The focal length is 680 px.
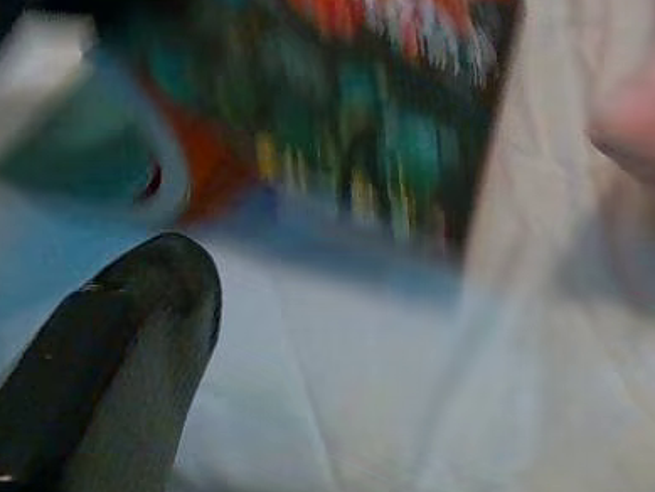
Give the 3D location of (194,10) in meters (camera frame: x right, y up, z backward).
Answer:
(-0.053, 0.094, -0.273)

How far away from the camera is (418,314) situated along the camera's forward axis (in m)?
0.27

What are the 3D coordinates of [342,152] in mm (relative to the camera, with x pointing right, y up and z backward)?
(6, 37, -271)

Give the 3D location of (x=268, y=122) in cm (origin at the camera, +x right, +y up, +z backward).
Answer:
(-2.3, 4.8, -26.6)

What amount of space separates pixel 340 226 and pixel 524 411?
0.324ft

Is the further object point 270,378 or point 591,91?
point 591,91

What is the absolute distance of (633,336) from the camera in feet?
0.83

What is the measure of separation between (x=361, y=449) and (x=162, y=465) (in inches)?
6.87

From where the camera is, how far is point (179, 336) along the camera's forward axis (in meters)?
0.09

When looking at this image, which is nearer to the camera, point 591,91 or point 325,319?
point 325,319

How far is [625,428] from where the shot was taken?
0.24 meters

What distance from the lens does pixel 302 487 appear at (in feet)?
0.83

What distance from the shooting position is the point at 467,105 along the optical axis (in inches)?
12.17

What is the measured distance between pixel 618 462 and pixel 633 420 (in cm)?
1.6

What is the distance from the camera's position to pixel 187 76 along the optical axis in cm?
25.9

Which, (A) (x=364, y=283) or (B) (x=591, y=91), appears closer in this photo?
(A) (x=364, y=283)

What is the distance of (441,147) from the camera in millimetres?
291

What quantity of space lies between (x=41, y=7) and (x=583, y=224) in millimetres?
223

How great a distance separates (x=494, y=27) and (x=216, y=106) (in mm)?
174

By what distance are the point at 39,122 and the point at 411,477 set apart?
225 mm

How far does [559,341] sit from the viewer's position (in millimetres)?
256
